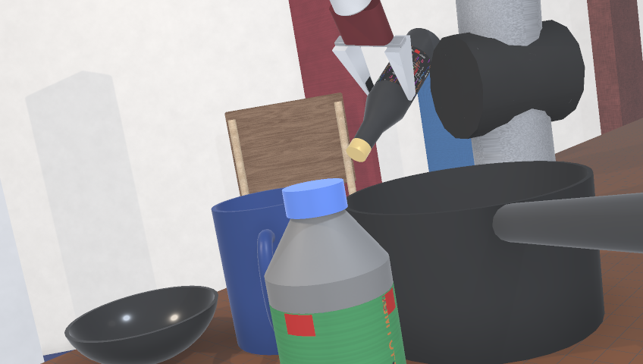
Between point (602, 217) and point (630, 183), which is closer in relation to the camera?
point (602, 217)

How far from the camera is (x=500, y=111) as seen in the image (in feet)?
1.94

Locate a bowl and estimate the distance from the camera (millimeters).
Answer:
[143, 321], 523 millimeters

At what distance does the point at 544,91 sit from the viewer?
596 mm

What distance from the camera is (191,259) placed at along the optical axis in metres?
2.57

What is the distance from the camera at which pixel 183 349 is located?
18.17 inches

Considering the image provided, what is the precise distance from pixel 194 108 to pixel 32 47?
0.66 metres

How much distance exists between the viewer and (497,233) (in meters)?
0.35

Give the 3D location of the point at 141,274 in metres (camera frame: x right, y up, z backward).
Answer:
(-0.734, -0.376, -2.564)

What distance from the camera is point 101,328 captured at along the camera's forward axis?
50.3 centimetres

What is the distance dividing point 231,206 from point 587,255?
258 mm

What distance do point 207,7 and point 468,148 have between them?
3.782 ft

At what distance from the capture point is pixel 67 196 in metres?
2.50

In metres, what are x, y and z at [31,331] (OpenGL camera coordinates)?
(-0.730, -0.375, -1.583)

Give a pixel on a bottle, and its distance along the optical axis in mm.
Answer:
(330, 284), 277 mm

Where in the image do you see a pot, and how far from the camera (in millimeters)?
(489,274), 361 millimeters

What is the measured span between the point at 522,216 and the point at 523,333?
0.09 meters

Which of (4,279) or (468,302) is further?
(4,279)

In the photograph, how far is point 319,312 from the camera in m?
0.28
